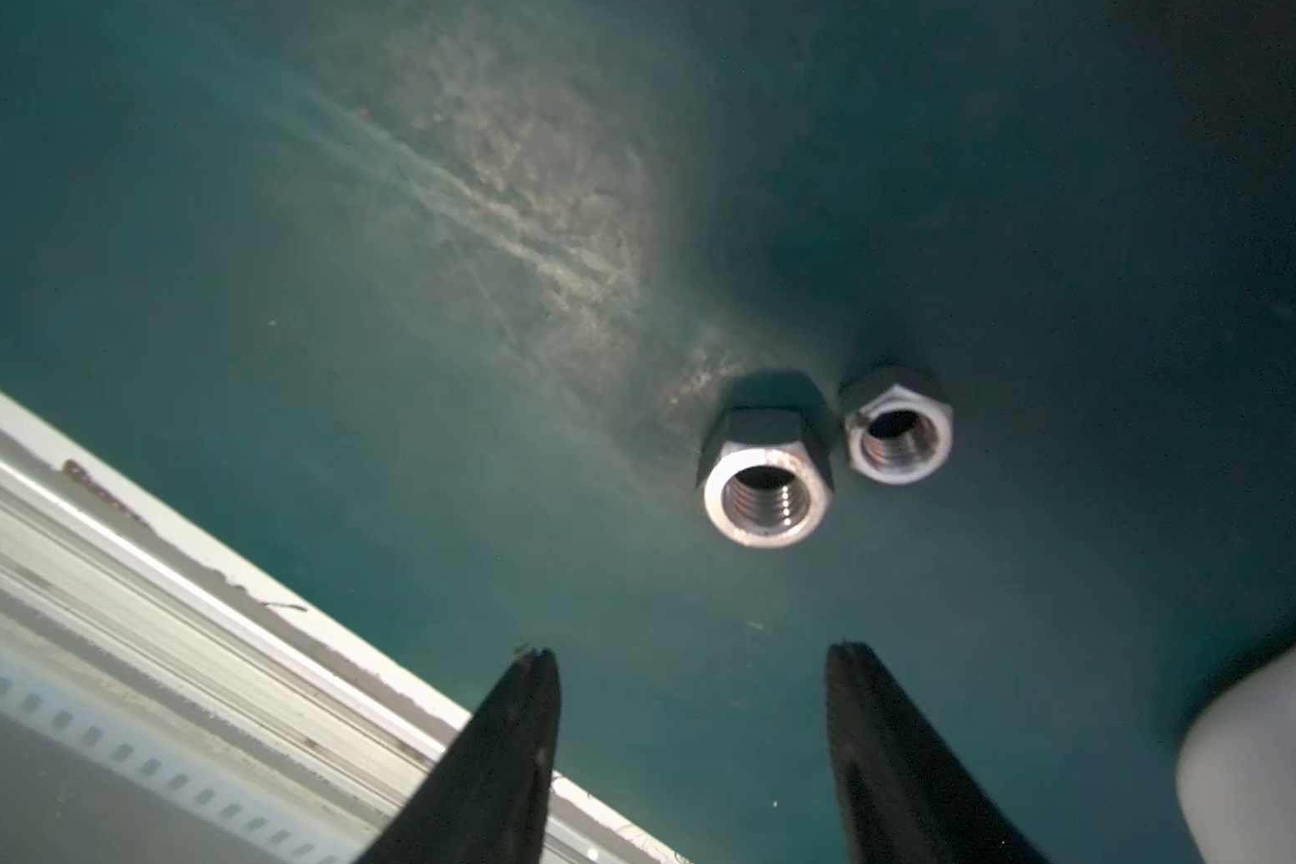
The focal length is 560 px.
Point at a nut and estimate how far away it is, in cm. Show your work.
Position in the image: (765, 458)
Opposite edges: (765, 409), (765, 547)
Span in pixels = 547 - 409 = 138 px
Actual span ~ 2.6 cm
Distance = focal length * actual span / span in pixels = 560 * 2.6 / 138 = 10.6 cm
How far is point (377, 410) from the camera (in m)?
0.120
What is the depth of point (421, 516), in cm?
13.3
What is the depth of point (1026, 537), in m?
0.117
